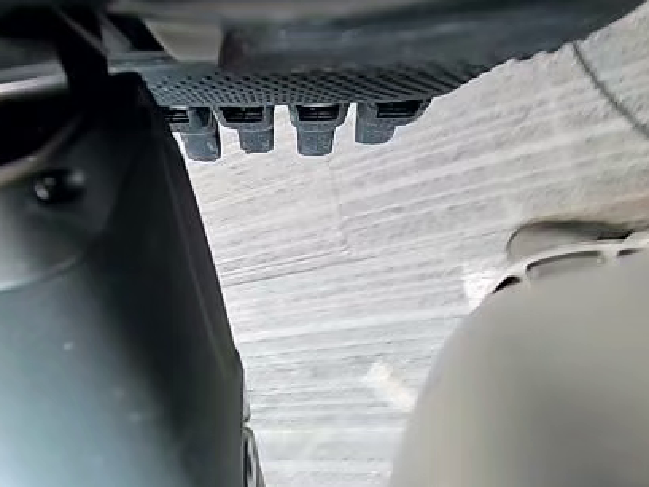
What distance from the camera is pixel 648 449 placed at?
13.7 centimetres

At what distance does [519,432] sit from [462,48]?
0.441ft

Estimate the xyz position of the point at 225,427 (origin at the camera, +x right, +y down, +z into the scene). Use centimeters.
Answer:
(-1.6, 2.9, 7.6)

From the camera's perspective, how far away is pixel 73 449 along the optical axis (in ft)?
0.193

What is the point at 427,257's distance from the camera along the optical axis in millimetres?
624

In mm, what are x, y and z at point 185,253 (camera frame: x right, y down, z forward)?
(-20, 2, 66)

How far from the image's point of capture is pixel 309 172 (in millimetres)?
678

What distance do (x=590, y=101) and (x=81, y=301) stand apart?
1.997 feet

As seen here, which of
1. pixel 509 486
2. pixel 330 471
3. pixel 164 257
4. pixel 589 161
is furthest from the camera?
pixel 330 471

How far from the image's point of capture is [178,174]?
0.067 metres

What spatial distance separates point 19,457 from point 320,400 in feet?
2.202

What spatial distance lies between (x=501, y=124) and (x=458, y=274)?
0.184 metres

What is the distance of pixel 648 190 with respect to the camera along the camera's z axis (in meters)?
0.546

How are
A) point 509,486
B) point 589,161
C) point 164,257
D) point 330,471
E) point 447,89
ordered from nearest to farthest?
1. point 164,257
2. point 447,89
3. point 509,486
4. point 589,161
5. point 330,471

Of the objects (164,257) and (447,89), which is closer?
(164,257)

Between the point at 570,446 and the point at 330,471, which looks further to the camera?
the point at 330,471

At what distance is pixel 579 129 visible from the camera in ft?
1.826

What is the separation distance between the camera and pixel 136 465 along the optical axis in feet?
0.207

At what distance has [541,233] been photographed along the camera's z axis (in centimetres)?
57.3

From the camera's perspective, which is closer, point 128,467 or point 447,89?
point 128,467

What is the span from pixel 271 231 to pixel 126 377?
652 mm

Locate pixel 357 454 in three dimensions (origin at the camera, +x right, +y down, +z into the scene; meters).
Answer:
(0.045, 0.295, 0.685)

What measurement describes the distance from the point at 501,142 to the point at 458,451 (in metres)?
0.485
